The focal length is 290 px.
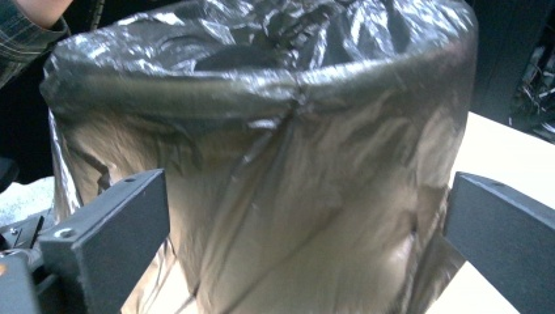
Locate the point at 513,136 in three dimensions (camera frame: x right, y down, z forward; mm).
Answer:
(333, -28, 397)

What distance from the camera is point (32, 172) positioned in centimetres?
118.2

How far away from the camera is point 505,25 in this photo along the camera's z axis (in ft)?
4.030

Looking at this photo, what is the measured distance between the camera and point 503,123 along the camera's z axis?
4.612 ft

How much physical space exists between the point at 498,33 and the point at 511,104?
1.131ft

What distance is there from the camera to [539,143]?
1.247 ft

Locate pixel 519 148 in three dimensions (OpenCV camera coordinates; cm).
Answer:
(32.1, -1.1, 37.5)

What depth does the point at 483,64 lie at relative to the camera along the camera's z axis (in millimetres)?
1348

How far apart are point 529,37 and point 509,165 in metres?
1.261

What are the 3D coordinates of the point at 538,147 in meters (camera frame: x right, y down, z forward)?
(0.345, -0.013, 0.373)

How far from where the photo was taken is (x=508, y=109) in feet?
4.495

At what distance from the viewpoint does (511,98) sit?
1338 mm

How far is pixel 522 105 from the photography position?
144.1 centimetres

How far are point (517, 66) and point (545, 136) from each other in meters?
0.542

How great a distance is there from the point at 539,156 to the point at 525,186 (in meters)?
0.077

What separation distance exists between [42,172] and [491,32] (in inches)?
81.34

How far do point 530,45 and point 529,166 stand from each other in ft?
4.128

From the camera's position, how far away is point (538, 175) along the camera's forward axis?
32.9 cm
